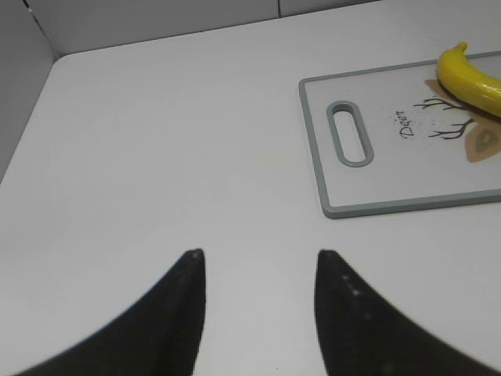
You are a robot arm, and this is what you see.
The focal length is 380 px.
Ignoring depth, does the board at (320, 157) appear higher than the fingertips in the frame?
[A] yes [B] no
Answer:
A
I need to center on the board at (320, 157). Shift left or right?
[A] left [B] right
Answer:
B
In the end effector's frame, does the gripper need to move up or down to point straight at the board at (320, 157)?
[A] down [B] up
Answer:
A
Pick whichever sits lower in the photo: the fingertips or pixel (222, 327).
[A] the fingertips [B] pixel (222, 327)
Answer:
B
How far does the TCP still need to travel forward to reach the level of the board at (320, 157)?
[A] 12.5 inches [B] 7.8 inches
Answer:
A
